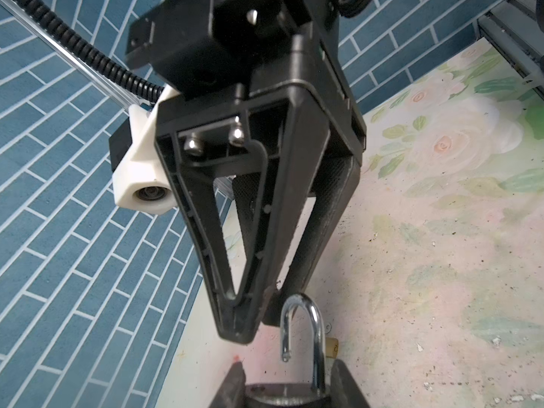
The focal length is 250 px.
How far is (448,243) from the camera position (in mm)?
276

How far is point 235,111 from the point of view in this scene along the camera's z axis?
0.084 m

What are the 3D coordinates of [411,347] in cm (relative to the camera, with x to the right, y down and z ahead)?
(14.4, 13.7, 24.0)

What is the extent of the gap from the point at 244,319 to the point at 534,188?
32.6 cm

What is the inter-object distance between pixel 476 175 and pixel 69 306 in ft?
2.312

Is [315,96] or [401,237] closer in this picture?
[315,96]

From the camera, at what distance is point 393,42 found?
533 millimetres

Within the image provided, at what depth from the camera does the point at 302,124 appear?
7.5 centimetres

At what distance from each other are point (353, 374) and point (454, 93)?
0.429 meters

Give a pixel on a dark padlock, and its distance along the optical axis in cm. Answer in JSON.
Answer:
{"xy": [287, 405], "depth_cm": 7.6}

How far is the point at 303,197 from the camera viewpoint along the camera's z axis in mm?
86

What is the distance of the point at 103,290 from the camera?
54.4cm

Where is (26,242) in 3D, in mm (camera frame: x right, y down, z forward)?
(-451, 68, 492)

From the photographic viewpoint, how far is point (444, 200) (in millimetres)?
310

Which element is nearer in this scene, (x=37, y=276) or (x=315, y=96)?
(x=315, y=96)

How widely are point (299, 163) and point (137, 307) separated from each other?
629 mm

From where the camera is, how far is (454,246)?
26.9 cm

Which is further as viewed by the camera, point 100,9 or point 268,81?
point 100,9
